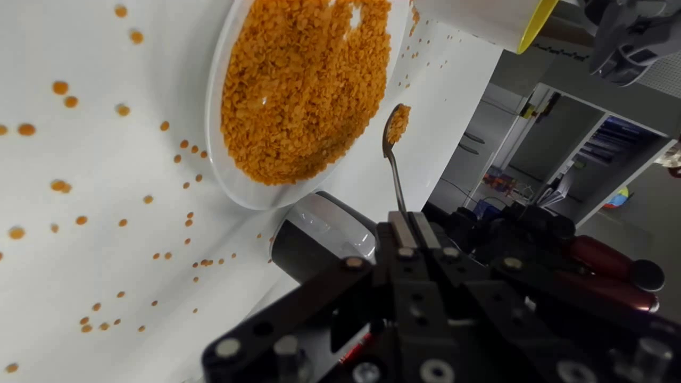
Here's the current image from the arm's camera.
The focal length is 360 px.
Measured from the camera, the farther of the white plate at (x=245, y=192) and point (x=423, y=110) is point (x=423, y=110).
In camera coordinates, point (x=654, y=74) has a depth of 215.5 cm.
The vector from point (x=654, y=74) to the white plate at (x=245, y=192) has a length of 282.6 cm.
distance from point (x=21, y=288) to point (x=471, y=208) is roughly 279.9 cm
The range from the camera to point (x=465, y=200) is 248.0 cm.
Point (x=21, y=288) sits 15.2 cm from the camera.
